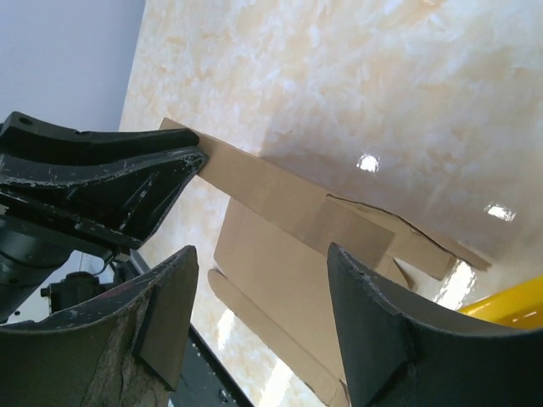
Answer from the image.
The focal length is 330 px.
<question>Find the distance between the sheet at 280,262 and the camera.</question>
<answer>371 millimeters</answer>
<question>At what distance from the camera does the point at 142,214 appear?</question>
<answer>237 millimeters</answer>
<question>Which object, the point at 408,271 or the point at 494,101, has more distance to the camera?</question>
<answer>the point at 408,271</answer>
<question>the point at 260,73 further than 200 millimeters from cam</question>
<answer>yes</answer>
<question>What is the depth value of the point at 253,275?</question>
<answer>401 millimeters</answer>
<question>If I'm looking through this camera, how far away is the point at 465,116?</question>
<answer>246 millimeters</answer>
